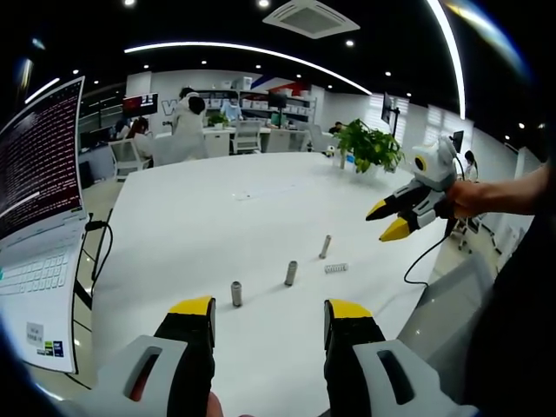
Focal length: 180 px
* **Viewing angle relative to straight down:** 62°
